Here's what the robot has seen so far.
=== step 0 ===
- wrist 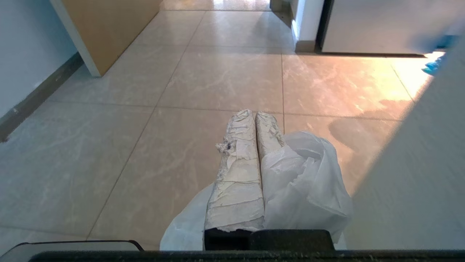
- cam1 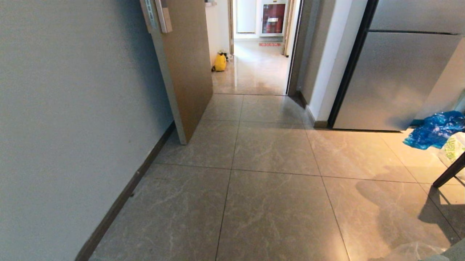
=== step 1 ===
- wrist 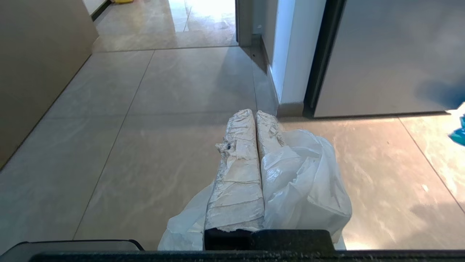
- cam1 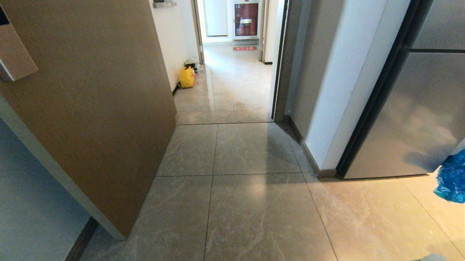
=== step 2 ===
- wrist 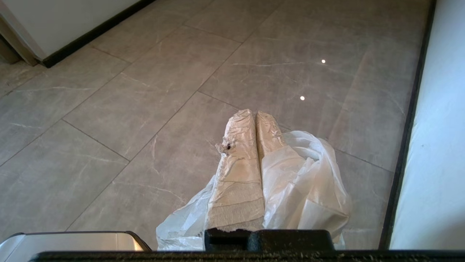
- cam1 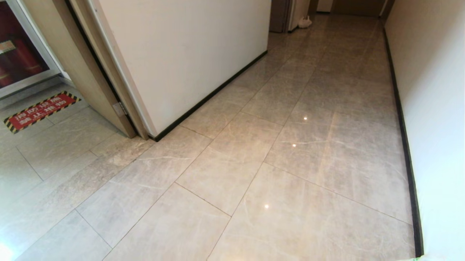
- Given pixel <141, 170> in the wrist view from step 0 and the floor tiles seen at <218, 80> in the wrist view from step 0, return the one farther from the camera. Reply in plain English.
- The floor tiles seen at <218, 80> in the wrist view from step 0 is the more distant one.
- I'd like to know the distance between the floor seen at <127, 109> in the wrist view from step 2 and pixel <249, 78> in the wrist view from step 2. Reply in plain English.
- Best guess: 0.57 m.
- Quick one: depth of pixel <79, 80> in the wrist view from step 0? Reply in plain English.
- The depth is 1.35 m.
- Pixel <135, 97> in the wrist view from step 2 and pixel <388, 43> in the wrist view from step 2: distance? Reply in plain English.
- Looks like 1.31 m.
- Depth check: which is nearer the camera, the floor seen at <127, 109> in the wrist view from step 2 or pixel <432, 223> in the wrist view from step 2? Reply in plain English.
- Pixel <432, 223> in the wrist view from step 2 is closest.
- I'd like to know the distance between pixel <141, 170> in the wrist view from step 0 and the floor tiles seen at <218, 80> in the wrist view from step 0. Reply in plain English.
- The distance is about 0.64 m.
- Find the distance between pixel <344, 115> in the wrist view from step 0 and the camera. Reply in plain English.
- Somewhere near 1.07 m.
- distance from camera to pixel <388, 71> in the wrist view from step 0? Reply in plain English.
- Looks like 1.30 m.
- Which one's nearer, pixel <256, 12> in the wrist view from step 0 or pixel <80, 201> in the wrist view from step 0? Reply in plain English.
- I'd say pixel <80, 201> in the wrist view from step 0.
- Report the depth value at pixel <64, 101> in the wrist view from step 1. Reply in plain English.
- 1.21 m.
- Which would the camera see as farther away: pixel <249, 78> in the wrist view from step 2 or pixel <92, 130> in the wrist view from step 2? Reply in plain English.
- Pixel <249, 78> in the wrist view from step 2 lies farther out.
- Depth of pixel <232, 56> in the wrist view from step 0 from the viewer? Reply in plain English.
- It's about 1.47 m away.
